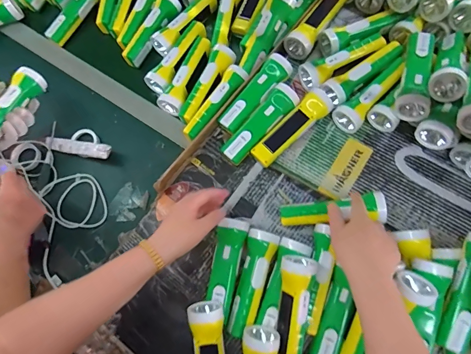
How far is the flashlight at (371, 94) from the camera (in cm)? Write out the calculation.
Endpoints: (403, 57), (336, 125)
Actual size ≈ 17.6 cm
Apparent size = sqrt((403 - 336)^2 + (125 - 57)^2) = 95 px
Focal length ≈ 350 px
Distance = focal length * actual size / apparent size = 350 * 17.6 / 95 = 64.8 cm
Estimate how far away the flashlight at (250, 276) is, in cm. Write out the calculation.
Endpoints: (264, 230), (238, 338)
Actual size ≈ 18.1 cm
Apparent size = sqrt((264 - 238)^2 + (338 - 230)^2) = 111 px
Distance = focal length * actual size / apparent size = 350 * 18.1 / 111 = 57.1 cm
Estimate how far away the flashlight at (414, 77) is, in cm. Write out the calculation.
Endpoints: (419, 32), (411, 122)
Actual size ≈ 16.0 cm
Apparent size = sqrt((419 - 411)^2 + (122 - 32)^2) = 90 px
Distance = focal length * actual size / apparent size = 350 * 16.0 / 90 = 62.2 cm
